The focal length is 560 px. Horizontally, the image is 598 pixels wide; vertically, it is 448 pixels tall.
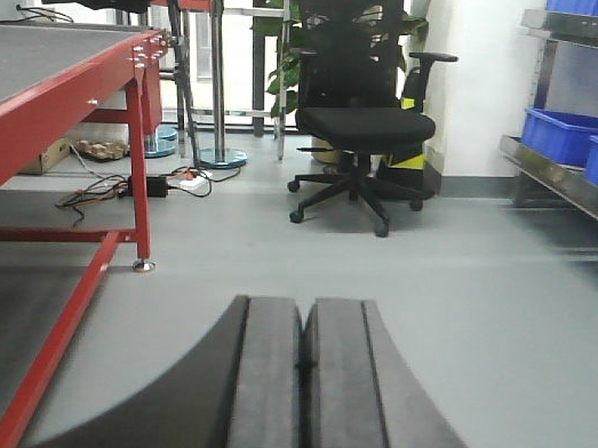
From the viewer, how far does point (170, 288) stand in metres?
1.90

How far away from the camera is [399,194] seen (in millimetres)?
2658

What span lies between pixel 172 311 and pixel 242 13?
2.01 meters

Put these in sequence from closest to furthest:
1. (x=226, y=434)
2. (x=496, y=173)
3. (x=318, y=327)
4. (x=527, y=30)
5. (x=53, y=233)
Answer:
(x=226, y=434), (x=318, y=327), (x=53, y=233), (x=527, y=30), (x=496, y=173)

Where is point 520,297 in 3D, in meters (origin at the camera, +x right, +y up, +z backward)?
(0.752, -0.250, -1.938)

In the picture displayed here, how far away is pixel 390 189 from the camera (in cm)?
262.1

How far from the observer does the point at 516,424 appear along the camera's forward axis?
1.38m

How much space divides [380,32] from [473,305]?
1.33 metres

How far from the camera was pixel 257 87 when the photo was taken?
12.284ft

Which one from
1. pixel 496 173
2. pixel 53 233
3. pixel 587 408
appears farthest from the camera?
pixel 496 173

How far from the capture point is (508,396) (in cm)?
147.7

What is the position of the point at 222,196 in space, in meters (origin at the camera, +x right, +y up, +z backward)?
(-0.370, 0.137, -2.724)

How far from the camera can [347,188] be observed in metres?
2.51

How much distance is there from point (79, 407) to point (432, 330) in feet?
3.32

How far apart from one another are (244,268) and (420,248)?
72.0 cm

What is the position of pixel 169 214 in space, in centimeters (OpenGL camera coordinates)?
(-56.9, 4.4, -248.7)

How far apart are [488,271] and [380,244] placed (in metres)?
0.42

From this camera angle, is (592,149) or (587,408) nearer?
(587,408)

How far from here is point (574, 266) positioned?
2169 mm

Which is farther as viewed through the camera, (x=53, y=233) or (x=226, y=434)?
(x=53, y=233)

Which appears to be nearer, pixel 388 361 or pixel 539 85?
pixel 388 361

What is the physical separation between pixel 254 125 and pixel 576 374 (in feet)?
8.93

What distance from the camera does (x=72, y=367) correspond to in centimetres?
150.7
